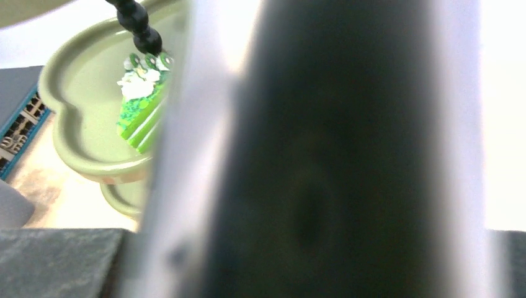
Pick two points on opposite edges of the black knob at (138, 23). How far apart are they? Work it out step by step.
Physical span ≈ 1.9 cm
Edges: (128, 30), (148, 18)
Span in pixels = √((148 − 128)² + (30 − 18)²) = 23 px
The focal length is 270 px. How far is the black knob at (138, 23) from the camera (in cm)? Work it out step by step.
Distance from the camera = focal length × physical span ÷ span in pixels = 270 × 1.9 ÷ 23 = 22.3 cm
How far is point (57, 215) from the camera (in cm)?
33.9
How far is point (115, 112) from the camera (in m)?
0.233
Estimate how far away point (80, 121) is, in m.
0.230
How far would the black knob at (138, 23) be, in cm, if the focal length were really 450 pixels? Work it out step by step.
Distance from the camera = focal length × physical span ÷ span in pixels = 450 × 1.9 ÷ 23 = 37.2 cm
